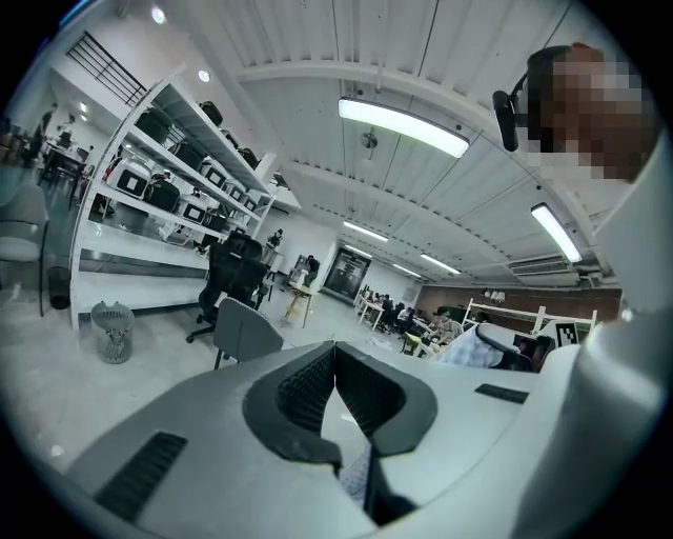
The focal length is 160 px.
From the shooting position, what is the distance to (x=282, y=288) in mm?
4996

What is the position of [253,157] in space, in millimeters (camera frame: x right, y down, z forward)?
(-1054, -1411, 1705)

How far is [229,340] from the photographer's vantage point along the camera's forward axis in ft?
2.601

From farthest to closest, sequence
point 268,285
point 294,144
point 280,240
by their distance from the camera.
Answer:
point 280,240
point 268,285
point 294,144

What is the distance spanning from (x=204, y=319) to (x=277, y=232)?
4.162 meters

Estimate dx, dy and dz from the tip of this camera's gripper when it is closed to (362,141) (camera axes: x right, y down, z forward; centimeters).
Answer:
(27.9, -134.1, 128.2)

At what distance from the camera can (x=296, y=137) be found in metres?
2.188

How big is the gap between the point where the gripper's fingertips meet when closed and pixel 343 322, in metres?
4.475

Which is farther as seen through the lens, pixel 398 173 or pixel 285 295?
pixel 285 295

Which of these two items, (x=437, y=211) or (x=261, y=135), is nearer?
(x=261, y=135)

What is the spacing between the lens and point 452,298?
14.991 feet

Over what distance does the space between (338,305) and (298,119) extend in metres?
5.104

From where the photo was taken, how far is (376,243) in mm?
5133

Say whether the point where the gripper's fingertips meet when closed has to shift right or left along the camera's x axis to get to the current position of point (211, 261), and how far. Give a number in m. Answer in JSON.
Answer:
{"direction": "left", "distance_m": 1.062}

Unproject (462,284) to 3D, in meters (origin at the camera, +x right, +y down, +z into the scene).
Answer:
(4.258, 0.652, 4.445)

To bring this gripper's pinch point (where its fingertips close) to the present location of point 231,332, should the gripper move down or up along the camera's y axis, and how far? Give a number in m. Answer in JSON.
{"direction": "down", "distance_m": 0.333}

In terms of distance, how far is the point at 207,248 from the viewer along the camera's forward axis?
1.900 meters

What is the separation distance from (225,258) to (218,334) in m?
0.637

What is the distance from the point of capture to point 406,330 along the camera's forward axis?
503.8 centimetres

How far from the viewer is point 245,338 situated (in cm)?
78.0

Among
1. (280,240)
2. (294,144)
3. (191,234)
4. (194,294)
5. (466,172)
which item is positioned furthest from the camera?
(280,240)

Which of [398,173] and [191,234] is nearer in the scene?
[398,173]

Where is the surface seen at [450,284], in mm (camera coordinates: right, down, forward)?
(4019, 677, 4767)

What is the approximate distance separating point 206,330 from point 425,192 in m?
3.435

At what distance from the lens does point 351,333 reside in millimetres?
3744

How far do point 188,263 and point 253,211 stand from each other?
122.1 cm

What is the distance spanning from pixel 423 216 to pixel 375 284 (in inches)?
124.06
